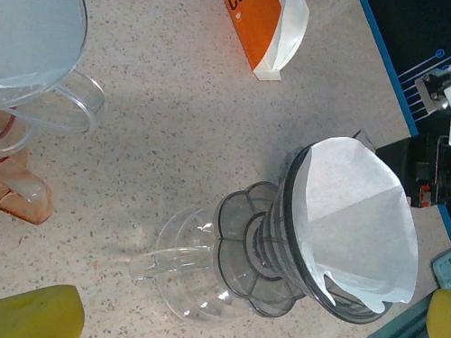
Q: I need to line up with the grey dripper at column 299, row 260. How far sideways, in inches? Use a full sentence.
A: For the fingers to line up with the grey dripper at column 299, row 260, the hand should shift 0.8 inches right.
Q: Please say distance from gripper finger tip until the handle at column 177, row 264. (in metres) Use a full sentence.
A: From the end effector fingertips to the handle at column 177, row 264 it is 0.235 metres.
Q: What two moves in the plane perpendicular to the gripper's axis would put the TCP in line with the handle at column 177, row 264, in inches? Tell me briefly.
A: You'd move 2.7 inches left and 5.5 inches down.
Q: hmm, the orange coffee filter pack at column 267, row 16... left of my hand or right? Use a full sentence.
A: For alignment with the orange coffee filter pack at column 267, row 16, the direction of travel is right.
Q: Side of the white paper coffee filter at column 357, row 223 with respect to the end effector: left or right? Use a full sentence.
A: Relative to the end effector, the white paper coffee filter at column 357, row 223 falls on the right.
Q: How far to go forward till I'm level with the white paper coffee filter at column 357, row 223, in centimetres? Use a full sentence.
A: The along-axis distance from the fingertips to the white paper coffee filter at column 357, row 223 works out to 11.4 centimetres.
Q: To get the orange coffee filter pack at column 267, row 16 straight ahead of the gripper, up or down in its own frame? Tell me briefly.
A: It's up in the gripper's frame.
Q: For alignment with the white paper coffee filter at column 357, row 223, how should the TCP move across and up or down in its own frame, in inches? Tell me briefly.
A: Move the gripper 2.5 inches right and 2.0 inches down.
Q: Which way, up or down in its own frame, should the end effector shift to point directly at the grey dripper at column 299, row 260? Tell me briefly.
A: Shift down.
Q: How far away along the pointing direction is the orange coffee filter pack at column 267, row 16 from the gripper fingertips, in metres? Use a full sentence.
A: The axial distance from the jaws to the orange coffee filter pack at column 267, row 16 is 0.404 metres.
